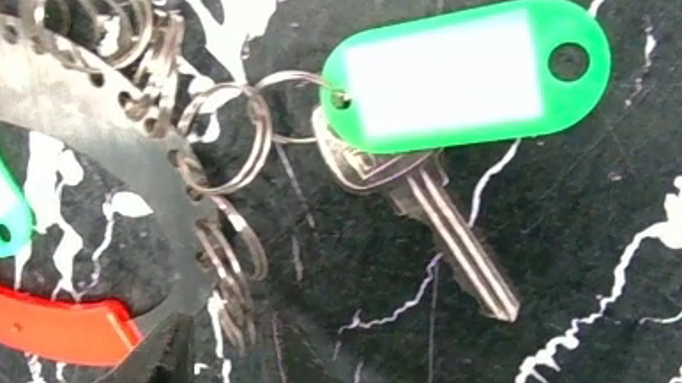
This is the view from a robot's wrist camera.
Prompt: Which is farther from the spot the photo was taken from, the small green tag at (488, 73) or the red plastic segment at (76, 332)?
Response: red plastic segment

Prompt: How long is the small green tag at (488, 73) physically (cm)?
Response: 4.8

